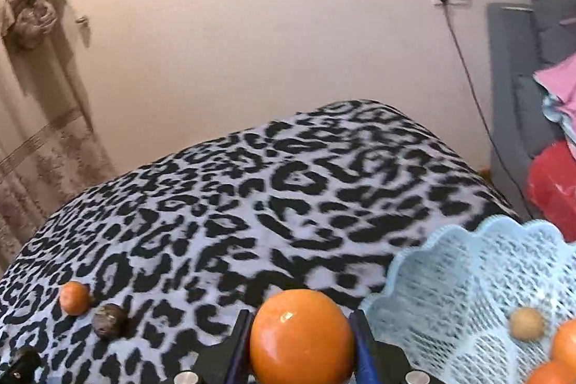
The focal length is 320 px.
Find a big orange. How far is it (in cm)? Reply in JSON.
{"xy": [301, 334], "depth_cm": 9.8}
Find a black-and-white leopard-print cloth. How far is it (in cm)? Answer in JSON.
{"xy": [312, 200], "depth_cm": 34.4}
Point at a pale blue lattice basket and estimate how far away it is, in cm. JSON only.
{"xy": [448, 298], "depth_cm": 20.0}
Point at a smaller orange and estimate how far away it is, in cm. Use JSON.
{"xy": [75, 301], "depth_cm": 29.6}
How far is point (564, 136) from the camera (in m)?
0.813
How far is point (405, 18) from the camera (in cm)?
93.3
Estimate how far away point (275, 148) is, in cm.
46.7
